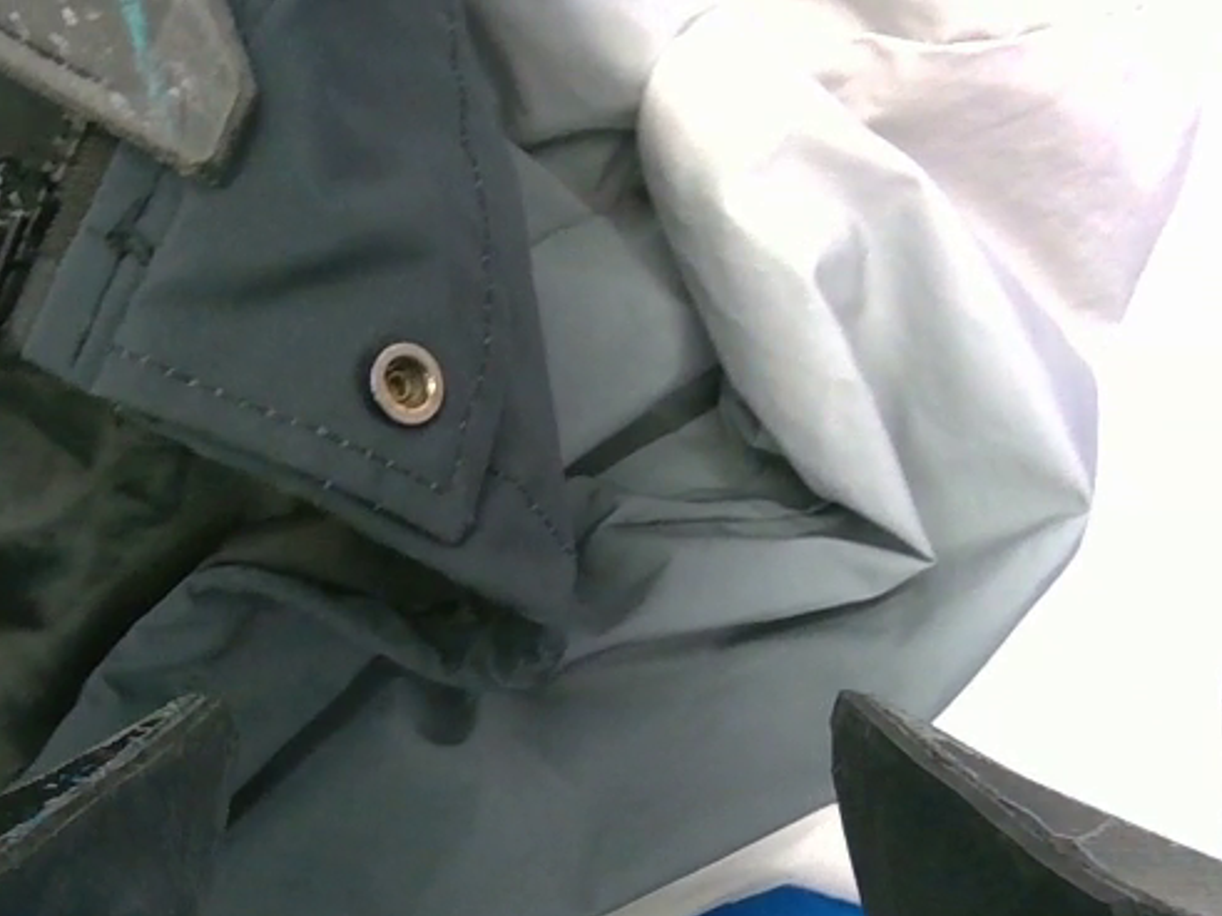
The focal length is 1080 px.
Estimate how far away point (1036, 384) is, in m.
0.247
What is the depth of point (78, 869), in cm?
10.0
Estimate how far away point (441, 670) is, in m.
0.232
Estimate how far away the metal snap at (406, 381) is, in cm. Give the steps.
Real size ≈ 1.1 cm
Endpoints: (406, 344), (406, 426)
Size in pixels = 426 - 344 = 82 px
Distance from the camera = focal length * real size / size in pixels = 1080 * 1.1 / 82 = 14.5 cm
